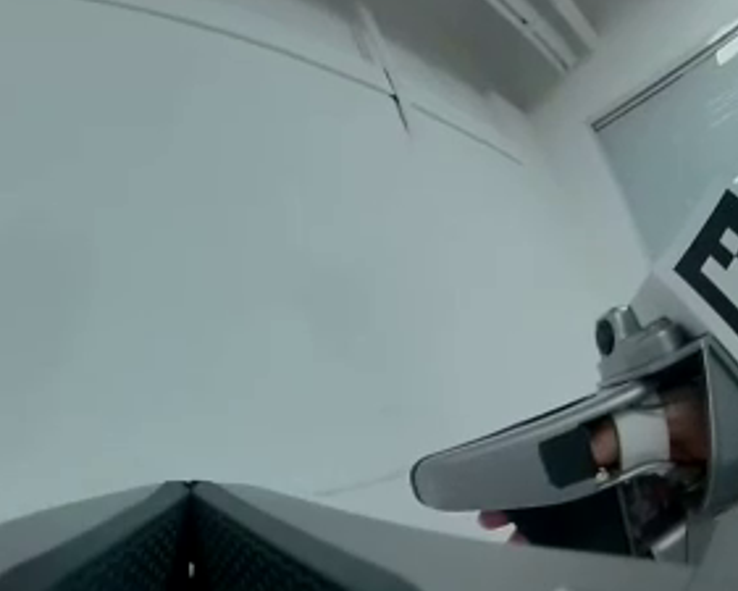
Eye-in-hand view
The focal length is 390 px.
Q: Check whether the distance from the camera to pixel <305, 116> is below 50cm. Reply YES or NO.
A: NO.
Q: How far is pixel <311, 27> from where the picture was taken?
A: The depth is 120.6cm.
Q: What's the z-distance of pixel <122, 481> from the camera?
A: It's about 41.9cm away.
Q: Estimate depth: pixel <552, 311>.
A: Pixel <552, 311> sits about 150.6cm away.
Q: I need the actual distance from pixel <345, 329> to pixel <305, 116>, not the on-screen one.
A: Close to 55.4cm.
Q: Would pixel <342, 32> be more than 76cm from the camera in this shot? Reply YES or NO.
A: YES.
